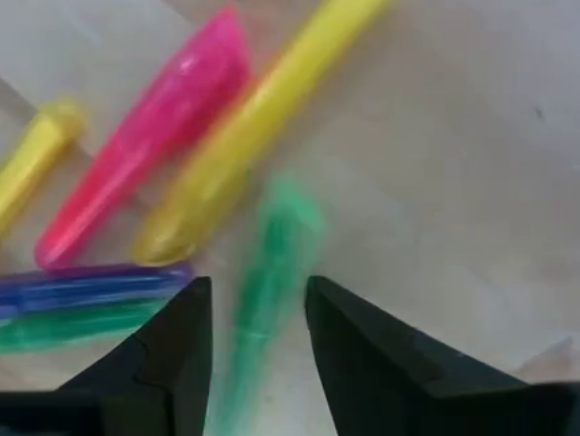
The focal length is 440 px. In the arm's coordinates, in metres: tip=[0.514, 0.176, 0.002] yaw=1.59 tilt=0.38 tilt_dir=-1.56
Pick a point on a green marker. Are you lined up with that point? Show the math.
Green marker: pixel (264, 289)
Spot straight below the gripper: (273, 295)
Offset right in the image ≈ -0.002 m
Offset up in the image ≈ 0.001 m
Image right, in the arm's axes = (cos(yaw), sin(yaw)) = (cos(1.59), sin(1.59)) = (-0.019, 1.000)
Image up, in the arm's axes = (-sin(yaw), cos(yaw)) = (-1.000, -0.019)
Move = offset right * image right + offset up * image up = -0.002 * (-0.019, 1.000) + 0.001 * (-1.000, -0.019) = (-0.001, -0.002) m
New position = tip + move = (0.514, 0.176) + (-0.001, -0.002) = (0.513, 0.174) m
Length of the move = sqrt((-0.001)^2 + (-0.002)^2) = 0.002 m
Lined up (within 0.02 m)? 0.002 < 0.02, so yes
